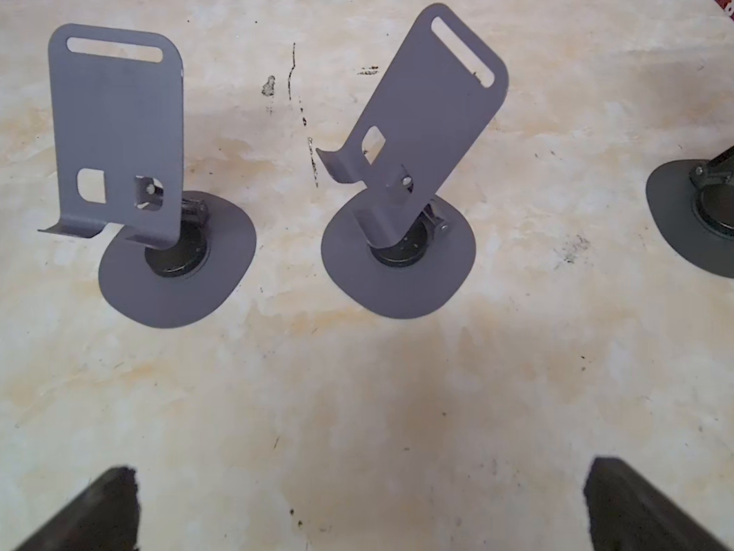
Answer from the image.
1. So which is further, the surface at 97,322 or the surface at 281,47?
My answer is the surface at 281,47.
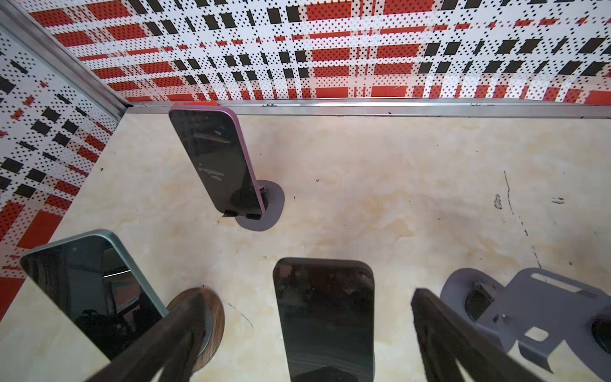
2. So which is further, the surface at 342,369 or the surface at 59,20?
My answer is the surface at 59,20.
